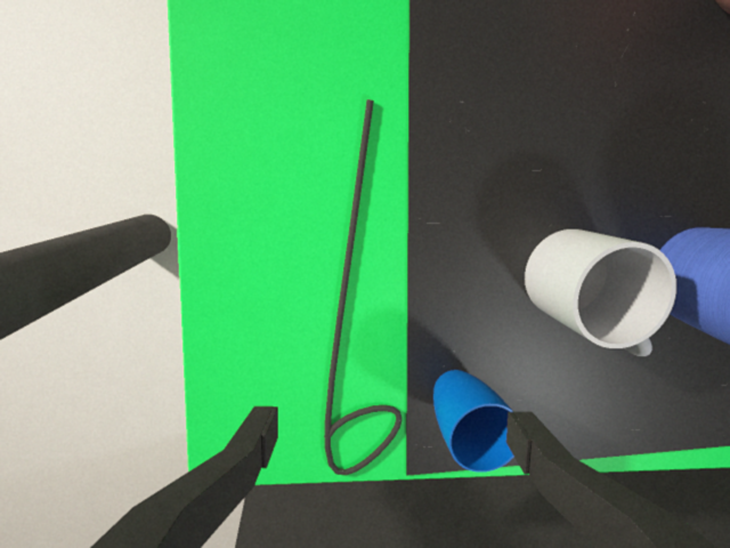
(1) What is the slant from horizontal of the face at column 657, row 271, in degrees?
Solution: Approx. 90 deg.
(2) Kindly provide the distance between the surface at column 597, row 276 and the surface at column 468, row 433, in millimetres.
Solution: Approx. 171 millimeters.
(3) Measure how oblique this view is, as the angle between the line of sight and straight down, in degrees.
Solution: Approx. 15 deg.
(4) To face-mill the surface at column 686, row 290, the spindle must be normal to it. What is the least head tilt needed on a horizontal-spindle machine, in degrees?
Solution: Approx. 4 deg.
